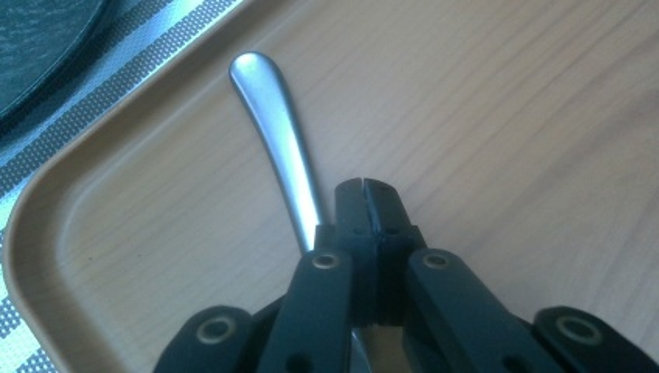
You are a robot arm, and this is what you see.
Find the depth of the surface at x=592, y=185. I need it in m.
0.114 metres

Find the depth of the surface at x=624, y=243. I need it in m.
0.108 metres

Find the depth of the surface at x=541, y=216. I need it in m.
0.112 metres

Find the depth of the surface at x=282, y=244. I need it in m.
0.114 metres

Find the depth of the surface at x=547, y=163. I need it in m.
0.116 metres

